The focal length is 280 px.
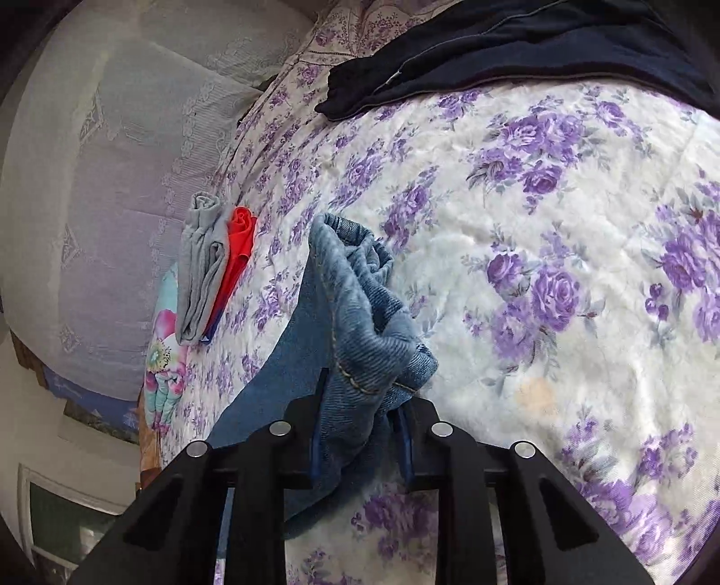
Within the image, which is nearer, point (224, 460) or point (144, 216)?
point (224, 460)

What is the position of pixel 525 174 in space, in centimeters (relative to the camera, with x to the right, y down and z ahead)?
(7.5, -6.0, 10.0)

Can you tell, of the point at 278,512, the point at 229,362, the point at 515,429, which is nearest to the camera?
the point at 278,512

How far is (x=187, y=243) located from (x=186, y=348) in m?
0.341

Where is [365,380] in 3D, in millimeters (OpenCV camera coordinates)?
(1, 23, 86)

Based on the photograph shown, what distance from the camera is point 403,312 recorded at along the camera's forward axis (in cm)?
10.5

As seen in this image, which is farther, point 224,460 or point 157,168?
point 157,168

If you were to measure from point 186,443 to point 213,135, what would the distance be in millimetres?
720

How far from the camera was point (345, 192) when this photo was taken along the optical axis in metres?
0.240

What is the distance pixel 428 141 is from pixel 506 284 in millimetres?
126

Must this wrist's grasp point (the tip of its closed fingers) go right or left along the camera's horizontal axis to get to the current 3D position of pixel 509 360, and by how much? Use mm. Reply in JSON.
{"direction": "right", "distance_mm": 51}

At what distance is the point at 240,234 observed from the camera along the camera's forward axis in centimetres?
42.1

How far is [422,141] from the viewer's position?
6.69 inches

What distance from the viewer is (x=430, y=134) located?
165mm

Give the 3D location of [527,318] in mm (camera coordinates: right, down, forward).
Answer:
(59, 4, 86)

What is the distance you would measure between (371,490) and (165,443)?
0.901 meters

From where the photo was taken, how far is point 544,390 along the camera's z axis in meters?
0.074

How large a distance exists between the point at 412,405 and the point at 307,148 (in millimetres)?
423

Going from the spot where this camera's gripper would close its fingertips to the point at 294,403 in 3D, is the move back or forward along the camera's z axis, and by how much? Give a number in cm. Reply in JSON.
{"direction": "back", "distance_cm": 3.6}

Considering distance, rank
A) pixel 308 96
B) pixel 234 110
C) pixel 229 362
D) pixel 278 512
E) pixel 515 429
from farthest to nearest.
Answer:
pixel 234 110, pixel 308 96, pixel 229 362, pixel 515 429, pixel 278 512

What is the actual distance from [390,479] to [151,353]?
2.290 feet

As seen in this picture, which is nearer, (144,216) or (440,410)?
(440,410)

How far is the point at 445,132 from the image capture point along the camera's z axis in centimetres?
15.4

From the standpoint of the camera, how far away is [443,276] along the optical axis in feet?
0.405

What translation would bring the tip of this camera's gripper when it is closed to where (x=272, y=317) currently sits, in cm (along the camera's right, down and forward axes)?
(-8.9, -2.6, 13.6)

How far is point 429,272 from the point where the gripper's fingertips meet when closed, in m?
0.062

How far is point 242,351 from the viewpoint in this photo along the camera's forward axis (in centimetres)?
29.8
